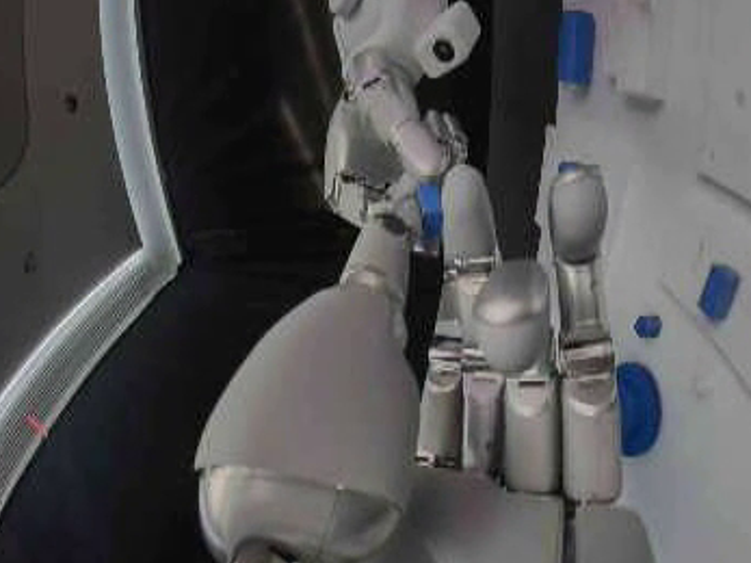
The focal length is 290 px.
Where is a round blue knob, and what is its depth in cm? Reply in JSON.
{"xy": [637, 408], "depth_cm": 17.0}
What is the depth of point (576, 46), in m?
0.209
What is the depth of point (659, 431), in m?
0.158
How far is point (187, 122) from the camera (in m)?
1.068
